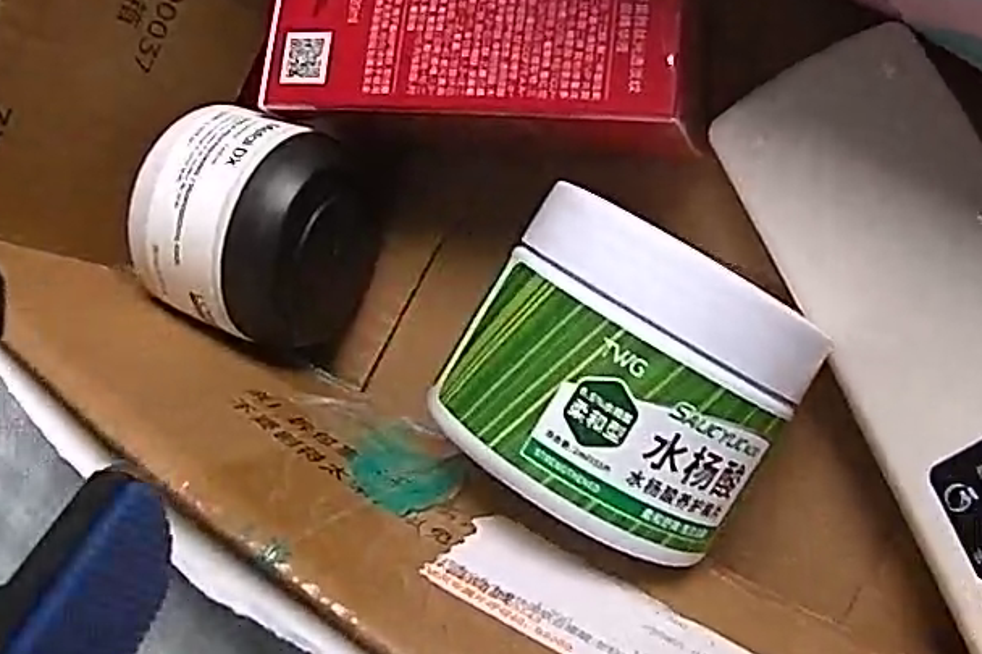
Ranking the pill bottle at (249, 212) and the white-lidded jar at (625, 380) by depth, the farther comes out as the pill bottle.
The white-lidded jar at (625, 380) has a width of 0.061 m.
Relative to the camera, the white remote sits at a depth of 0.195 m.
